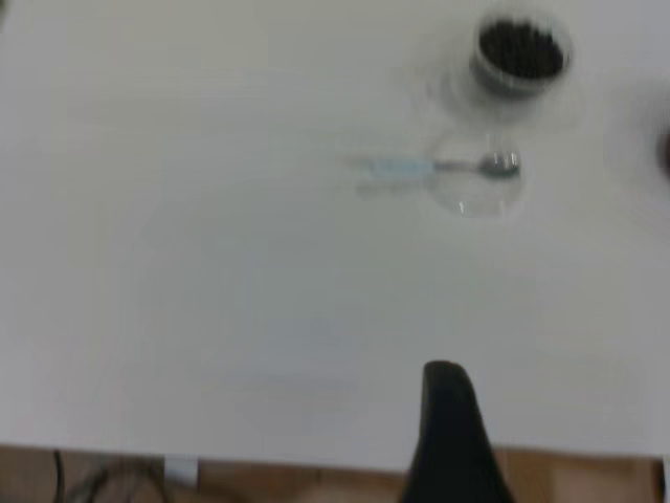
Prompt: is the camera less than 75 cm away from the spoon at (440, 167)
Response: yes

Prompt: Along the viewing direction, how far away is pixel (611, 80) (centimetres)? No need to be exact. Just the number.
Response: 61

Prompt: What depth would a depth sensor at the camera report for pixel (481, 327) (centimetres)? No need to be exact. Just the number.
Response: 52

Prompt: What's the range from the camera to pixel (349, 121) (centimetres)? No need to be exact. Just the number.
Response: 57

